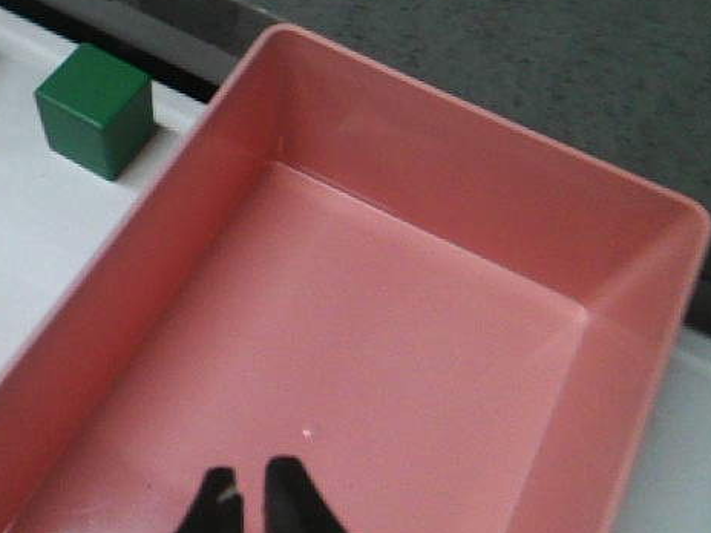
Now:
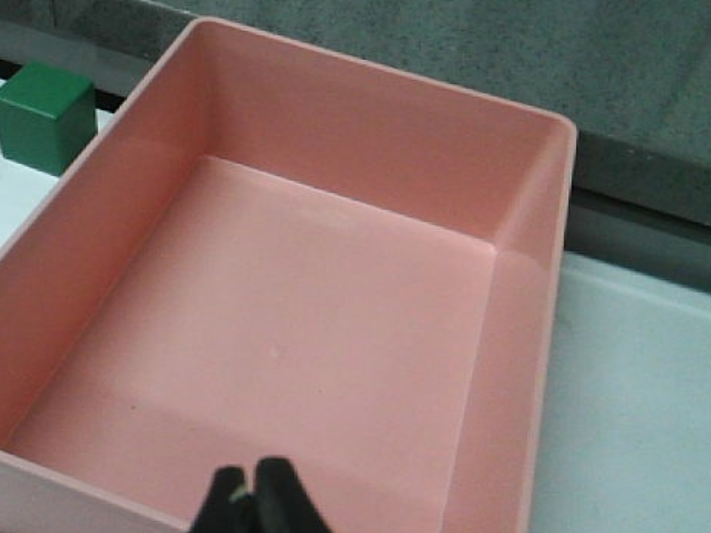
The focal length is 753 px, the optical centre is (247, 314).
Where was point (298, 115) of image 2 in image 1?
[379, 143]
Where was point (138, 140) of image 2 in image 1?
[185, 188]
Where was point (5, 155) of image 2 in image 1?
[52, 148]
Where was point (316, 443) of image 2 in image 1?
out of view
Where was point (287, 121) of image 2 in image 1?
[366, 147]
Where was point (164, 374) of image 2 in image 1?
[191, 448]
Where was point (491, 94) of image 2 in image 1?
[617, 155]
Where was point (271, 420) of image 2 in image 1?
hidden
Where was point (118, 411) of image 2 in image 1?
[137, 489]
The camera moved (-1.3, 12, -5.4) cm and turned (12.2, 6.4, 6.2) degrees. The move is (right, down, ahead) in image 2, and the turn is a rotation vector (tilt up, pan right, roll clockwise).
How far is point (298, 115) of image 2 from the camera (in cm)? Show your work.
Match in image 1: (379, 143)
Lens distortion: small
Without the rotation = (379, 143) rotated by (-12.2, -6.4, -6.2) degrees = (281, 299)
Parallax in y = 299 - 115 = 184 px
Pixels from centre = 299 - 314 = -15 px
Depth = (focal length * move down - pixels from centre * move ahead) / parallax = (753 * 12 - (-15) * (-5.4)) / 184 = (9036 - 81) / 184 = 8955 / 184 = 48.7 cm
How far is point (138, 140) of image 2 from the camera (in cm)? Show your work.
Match in image 1: (185, 188)
Lens distortion: small
Without the rotation = (185, 188) rotated by (-12.2, -6.4, -6.2) degrees = (96, 361)
Parallax in y = 361 - 140 = 221 px
Pixels from centre = 361 - 314 = 47 px
Depth = (focal length * move down - pixels from centre * move ahead) / parallax = (753 * 12 - 47 * (-5.4)) / 221 = (9036 - (-253.8)) / 221 = 9289.8 / 221 = 42.0 cm
